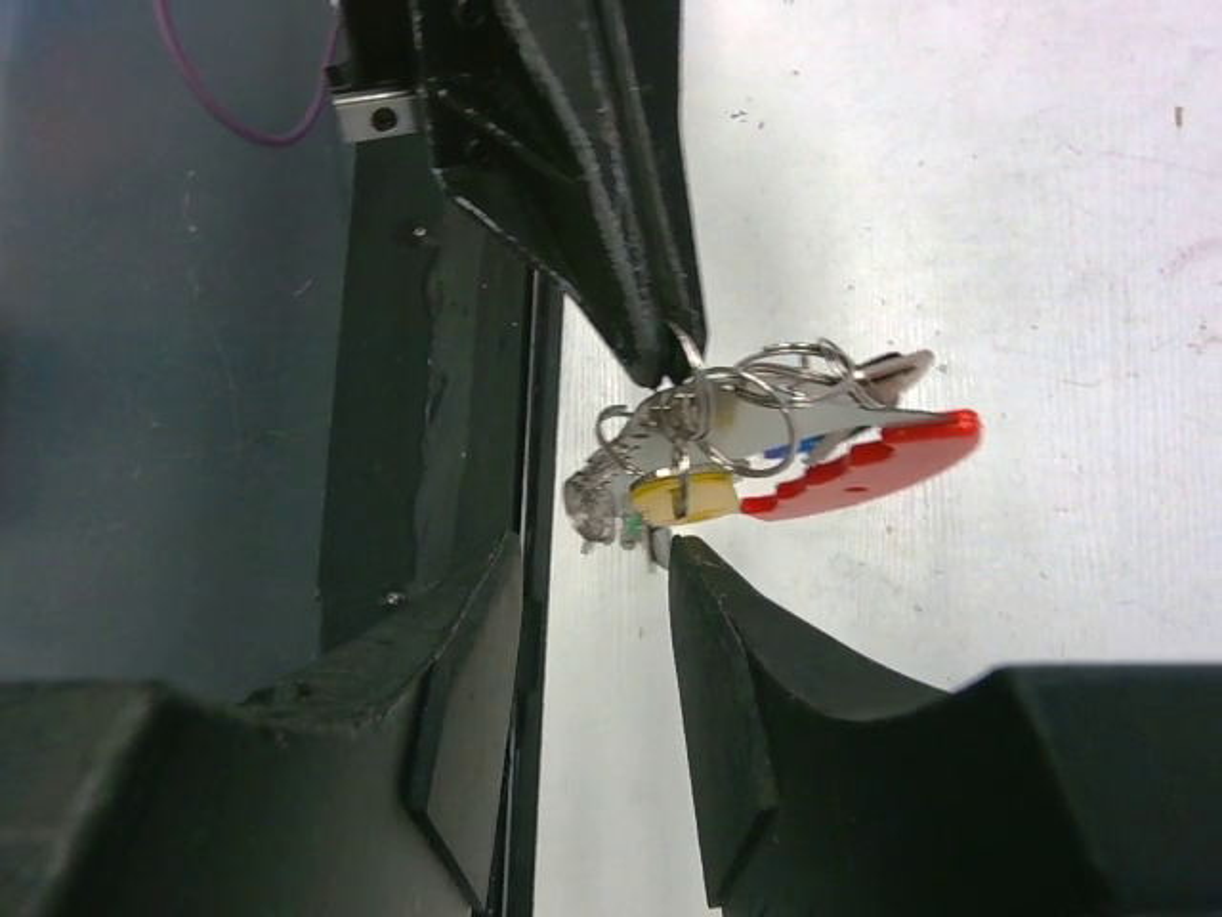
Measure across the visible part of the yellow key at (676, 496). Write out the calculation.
Physical span ≈ 2.0 cm
Edges: (633, 503), (733, 488)
Apparent span = sqrt((733 - 633)^2 + (503 - 488)^2) = 101 px
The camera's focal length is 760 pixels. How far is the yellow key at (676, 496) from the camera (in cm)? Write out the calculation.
Depth = focal length * physical span / apparent span = 760 * 2.0 / 101 = 15.0 cm
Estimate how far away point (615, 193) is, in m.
0.130
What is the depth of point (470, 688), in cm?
9.3
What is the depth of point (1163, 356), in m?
0.388
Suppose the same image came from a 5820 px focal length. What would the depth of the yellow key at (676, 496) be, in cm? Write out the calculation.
Depth = focal length * physical span / apparent span = 5820 * 2.0 / 101 = 115.2 cm
